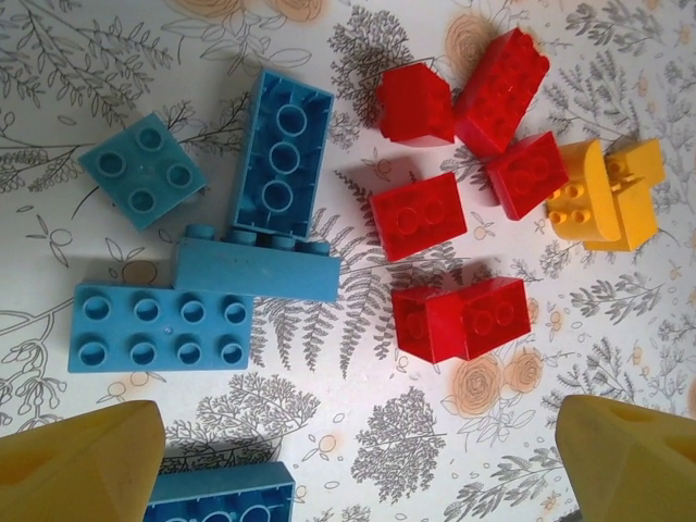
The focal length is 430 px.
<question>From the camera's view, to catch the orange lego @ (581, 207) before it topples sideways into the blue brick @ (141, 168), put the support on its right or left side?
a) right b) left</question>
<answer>b</answer>
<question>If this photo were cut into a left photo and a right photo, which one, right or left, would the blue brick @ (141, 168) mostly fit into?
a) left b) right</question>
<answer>a</answer>
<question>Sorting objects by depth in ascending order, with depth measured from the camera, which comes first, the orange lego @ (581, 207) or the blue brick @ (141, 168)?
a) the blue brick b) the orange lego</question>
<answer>a</answer>
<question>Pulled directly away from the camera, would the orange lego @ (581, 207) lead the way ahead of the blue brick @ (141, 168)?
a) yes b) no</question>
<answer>a</answer>
